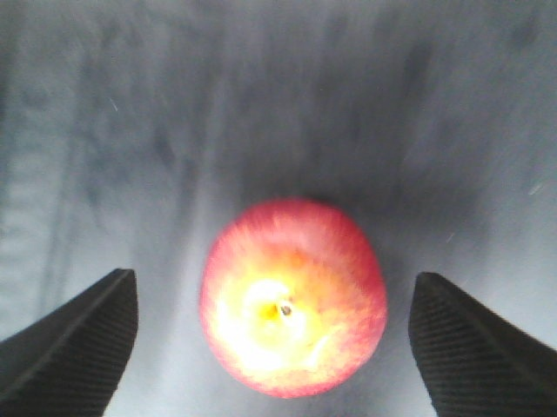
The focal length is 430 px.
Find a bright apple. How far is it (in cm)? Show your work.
Pixel: (292, 300)
Edge pixels: (279, 200), (304, 396)
Size in pixels = sqrt((304 - 279)**2 + (396 - 200)**2) = 198 px
Physical size ~ 7.2 cm
Distance = focal length * physical size / size in pixels = 430 * 7.2 / 198 = 15.6 cm
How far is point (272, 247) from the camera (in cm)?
15.5
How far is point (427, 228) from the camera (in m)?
0.20
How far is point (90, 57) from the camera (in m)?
0.24
